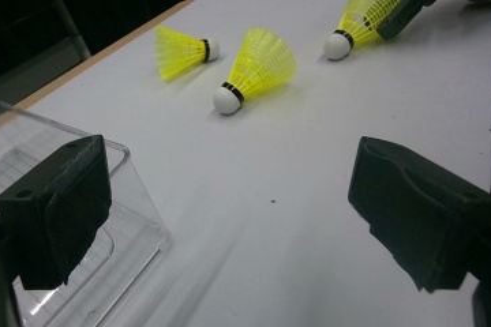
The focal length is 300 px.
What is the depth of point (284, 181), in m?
0.21
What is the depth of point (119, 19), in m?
1.88
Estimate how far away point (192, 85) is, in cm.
35.7
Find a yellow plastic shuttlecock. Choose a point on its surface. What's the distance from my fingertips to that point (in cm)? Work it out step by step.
Where the fingertips would meet: at (236, 168), depth ≈ 11.2 cm
Yellow plastic shuttlecock: at (183, 51), depth ≈ 35.9 cm
Forward = object depth - fingertip depth = 35.9 - 11.2 = 24.7 cm
Right of the fingertips ≈ -4.2 cm
Down from the fingertips ≈ -13.9 cm
Straight-line distance = sqrt(forward^2 + right^2 + down^2) = sqrt(24.7^2 + (-4.2)^2 + (-13.9)^2) = 28.7 cm
